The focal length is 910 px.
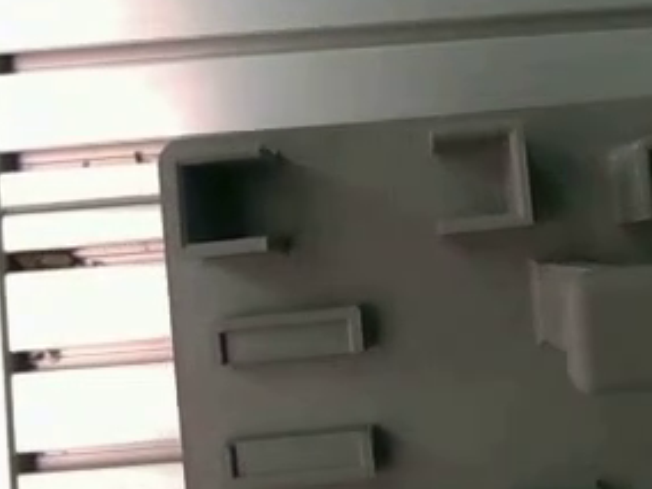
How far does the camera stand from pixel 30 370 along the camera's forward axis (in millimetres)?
390

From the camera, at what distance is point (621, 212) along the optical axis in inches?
13.36

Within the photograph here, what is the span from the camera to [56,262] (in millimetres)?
384

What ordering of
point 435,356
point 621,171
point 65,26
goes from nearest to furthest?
point 621,171 → point 435,356 → point 65,26

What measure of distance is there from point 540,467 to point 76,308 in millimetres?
193

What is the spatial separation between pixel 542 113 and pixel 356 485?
0.162 meters

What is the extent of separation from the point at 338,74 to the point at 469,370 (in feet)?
0.419

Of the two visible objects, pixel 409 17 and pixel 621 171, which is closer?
pixel 621 171

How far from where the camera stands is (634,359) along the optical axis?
0.695 feet

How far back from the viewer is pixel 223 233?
35.6 centimetres

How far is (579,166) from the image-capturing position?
1.137ft

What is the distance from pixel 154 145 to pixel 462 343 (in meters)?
0.145

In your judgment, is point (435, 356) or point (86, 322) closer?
point (435, 356)

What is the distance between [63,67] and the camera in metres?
0.379

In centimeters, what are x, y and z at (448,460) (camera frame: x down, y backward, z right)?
(8.3, -35.4, 4.8)

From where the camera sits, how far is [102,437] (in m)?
0.378

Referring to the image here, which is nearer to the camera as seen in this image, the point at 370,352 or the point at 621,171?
the point at 621,171

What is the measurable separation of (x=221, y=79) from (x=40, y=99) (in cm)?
7.3

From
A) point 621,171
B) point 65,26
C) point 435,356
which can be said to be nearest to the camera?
point 621,171

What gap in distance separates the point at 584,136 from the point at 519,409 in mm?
110

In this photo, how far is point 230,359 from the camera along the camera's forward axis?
1.159 feet

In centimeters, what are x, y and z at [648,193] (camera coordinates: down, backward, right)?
(-1.8, -30.7, 11.3)

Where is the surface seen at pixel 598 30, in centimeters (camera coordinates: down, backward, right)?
(-8.6, -35.4, 11.0)
